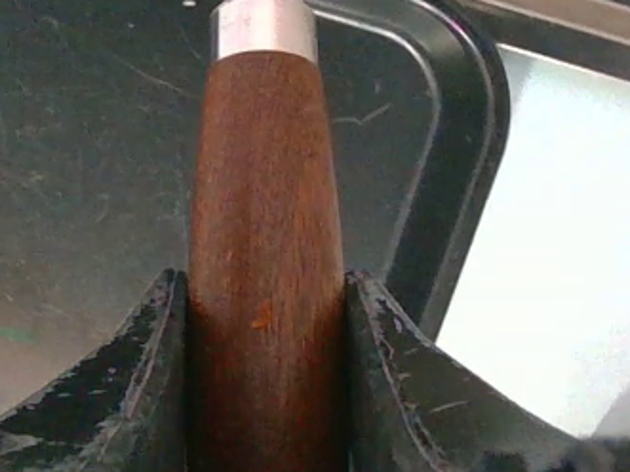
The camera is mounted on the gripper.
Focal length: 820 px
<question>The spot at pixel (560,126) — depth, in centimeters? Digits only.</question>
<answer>25.1</answer>
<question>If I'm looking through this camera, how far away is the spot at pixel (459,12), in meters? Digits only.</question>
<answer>0.214</answer>
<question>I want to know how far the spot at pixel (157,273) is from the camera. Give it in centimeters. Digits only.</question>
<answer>25.8</answer>
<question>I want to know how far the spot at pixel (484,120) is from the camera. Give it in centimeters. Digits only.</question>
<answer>22.6</answer>
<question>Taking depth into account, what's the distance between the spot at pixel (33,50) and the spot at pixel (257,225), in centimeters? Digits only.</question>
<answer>14.3</answer>
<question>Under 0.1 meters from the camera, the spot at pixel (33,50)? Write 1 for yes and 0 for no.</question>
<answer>0</answer>
